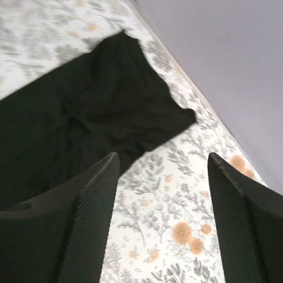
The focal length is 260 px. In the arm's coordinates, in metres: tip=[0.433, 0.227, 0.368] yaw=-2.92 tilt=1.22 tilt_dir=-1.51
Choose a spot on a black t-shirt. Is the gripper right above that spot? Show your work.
Black t-shirt: pixel (65, 122)
Where the gripper would land: (85, 194)
Gap right in the image ≈ -0.047 m
Gap up in the image ≈ 0.121 m
Image right, in the arm's axes = (cos(yaw), sin(yaw)) = (cos(-2.92), sin(-2.92)) = (-0.976, -0.220)
Image up, in the arm's axes = (-sin(yaw), cos(yaw)) = (0.220, -0.976)
Move = gap right · image right + gap up · image up = -0.047 · (-0.976, -0.220) + 0.121 · (0.220, -0.976) = (0.072, -0.108) m
Goal = tip + move = (0.433, 0.227) + (0.072, -0.108) = (0.505, 0.119) m
Length of the move = √(0.072² + (-0.108)²) = 0.130 m
Lined up (within 0.02 m)? 0.130 ≥ 0.02, so no
